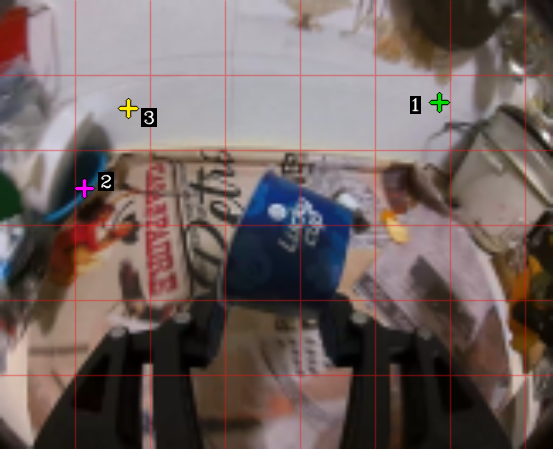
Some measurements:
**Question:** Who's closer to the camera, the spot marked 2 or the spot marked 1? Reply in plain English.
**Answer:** Going with the spot marked 2.

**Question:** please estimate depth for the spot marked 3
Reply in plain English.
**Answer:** I'd say 276 millimetres.

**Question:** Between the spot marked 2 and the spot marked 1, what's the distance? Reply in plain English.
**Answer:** The distance is about 647 millimetres.

